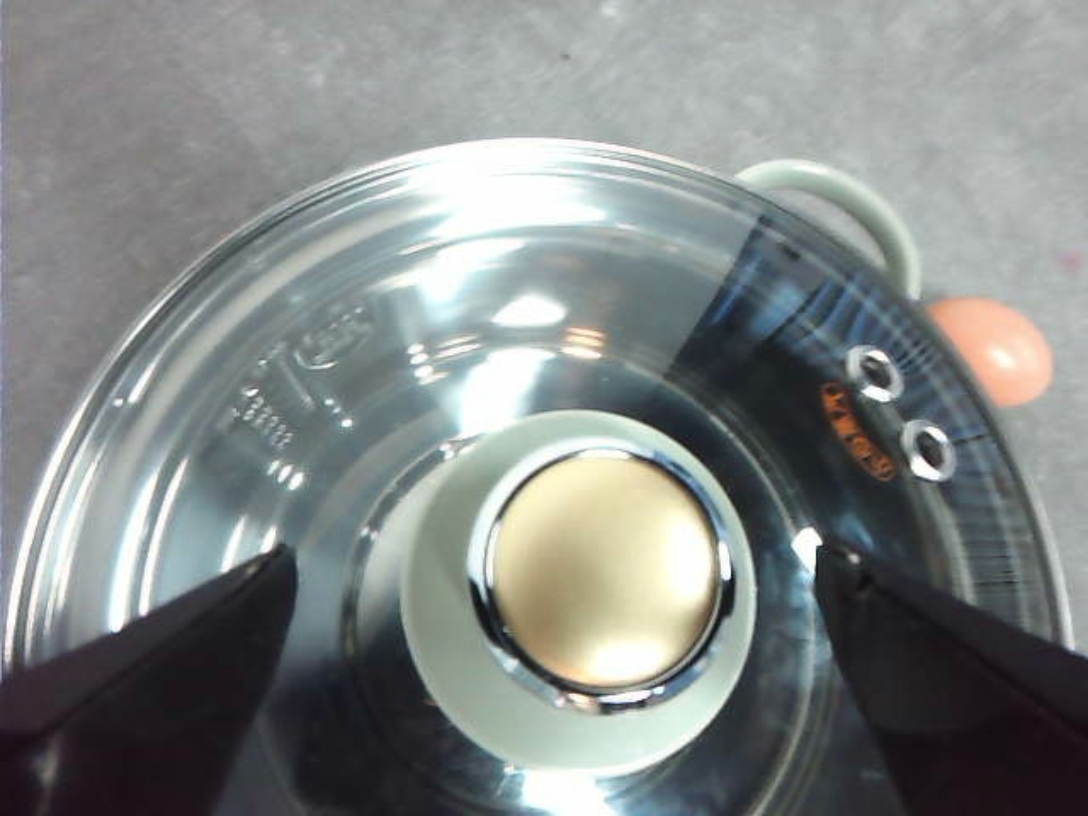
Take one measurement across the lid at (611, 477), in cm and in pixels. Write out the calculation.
Real span ~ 23.7 cm
Edges: (48, 473), (1022, 481)
Span in pixels = sqrt((1022 - 48)**2 + (481 - 473)**2) = 974 px
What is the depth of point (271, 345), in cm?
20.5
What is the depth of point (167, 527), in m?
0.194
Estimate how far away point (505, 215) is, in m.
0.217
